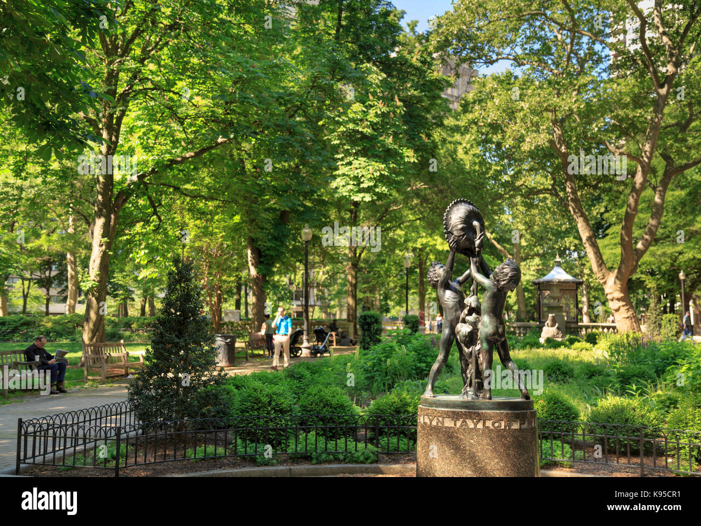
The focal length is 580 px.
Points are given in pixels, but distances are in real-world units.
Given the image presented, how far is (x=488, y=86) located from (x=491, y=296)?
17.1m

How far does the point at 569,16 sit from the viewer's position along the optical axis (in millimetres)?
22269

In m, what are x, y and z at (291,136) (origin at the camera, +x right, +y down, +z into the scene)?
(-2.01, -4.28, 19.63)

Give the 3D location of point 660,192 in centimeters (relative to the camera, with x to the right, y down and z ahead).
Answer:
(1136, -257, 2122)

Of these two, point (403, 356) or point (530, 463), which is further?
point (403, 356)

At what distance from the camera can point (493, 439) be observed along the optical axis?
5.77 metres

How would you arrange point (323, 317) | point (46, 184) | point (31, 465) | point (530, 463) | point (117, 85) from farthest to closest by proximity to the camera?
point (323, 317), point (46, 184), point (117, 85), point (31, 465), point (530, 463)

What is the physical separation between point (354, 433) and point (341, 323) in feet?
74.0

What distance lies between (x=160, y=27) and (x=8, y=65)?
9.13 meters

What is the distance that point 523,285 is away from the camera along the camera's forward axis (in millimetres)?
48041

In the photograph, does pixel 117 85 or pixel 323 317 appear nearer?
pixel 117 85

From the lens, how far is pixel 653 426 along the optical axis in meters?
7.86

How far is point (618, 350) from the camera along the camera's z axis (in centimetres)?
1459

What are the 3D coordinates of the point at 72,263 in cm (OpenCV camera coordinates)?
(-1837, 2, 3825)

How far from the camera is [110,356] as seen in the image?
17386mm

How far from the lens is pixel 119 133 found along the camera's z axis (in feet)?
61.3

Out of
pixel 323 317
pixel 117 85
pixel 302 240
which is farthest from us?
pixel 323 317

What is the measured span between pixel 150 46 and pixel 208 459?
1518 centimetres

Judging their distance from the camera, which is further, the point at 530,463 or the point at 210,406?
the point at 210,406

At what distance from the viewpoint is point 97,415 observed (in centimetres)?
1026

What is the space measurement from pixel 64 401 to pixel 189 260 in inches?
256

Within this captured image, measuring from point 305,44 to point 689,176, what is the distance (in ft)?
75.2
